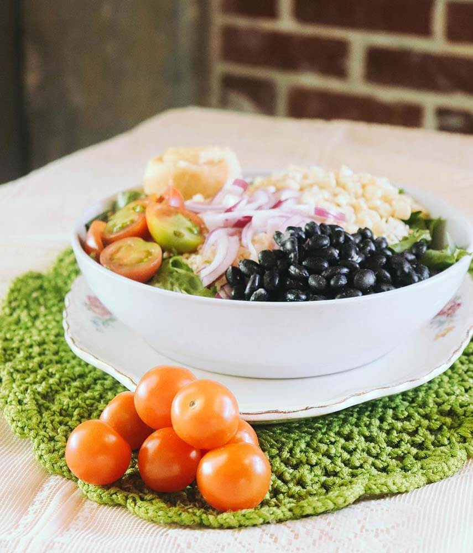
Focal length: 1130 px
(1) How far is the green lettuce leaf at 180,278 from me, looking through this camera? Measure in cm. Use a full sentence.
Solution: The camera sees the green lettuce leaf at 180,278 at a depth of 61.1 cm.
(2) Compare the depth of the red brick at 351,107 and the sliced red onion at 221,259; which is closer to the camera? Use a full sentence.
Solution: Of the red brick at 351,107 and the sliced red onion at 221,259, nearest the camera position is the sliced red onion.
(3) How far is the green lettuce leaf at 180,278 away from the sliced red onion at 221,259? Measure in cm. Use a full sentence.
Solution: The Euclidean distance from the green lettuce leaf at 180,278 to the sliced red onion at 221,259 measures 2.4 cm.
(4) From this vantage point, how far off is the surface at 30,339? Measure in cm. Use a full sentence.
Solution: Relative to the camera, the surface at 30,339 sits at a depth of 63.4 cm.
